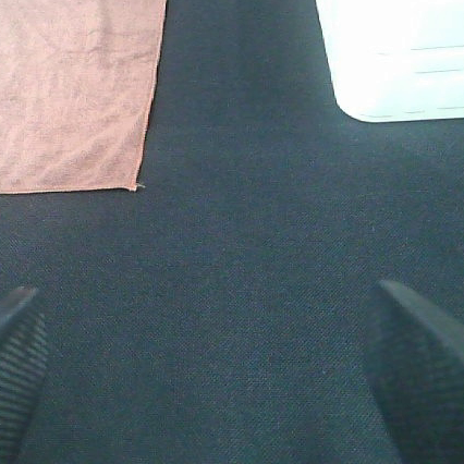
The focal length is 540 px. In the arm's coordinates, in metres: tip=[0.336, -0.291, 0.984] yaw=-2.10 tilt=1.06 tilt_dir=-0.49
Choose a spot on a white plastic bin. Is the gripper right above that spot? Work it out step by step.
White plastic bin: pixel (430, 29)
Spot straight below the gripper: below the image
Offset right in the image ≈ 0.155 m
Offset up in the image ≈ 0.269 m
Image right, in the arm's axes = (cos(yaw), sin(yaw)) = (cos(-2.10), sin(-2.10)) = (-0.505, -0.863)
Image up, in the arm's axes = (-sin(yaw), cos(yaw)) = (0.863, -0.505)
Move = offset right × image right + offset up × image up = 0.155 × (-0.505, -0.863) + 0.269 × (0.863, -0.505) = (0.154, -0.270) m
New position = tip + move = (0.336, -0.291) + (0.154, -0.270) = (0.490, -0.561) m
Length of the move = √(0.154² + (-0.270)²) = 0.311 m
Lined up (within 0.02 m)? 0.311 ≥ 0.02, so no
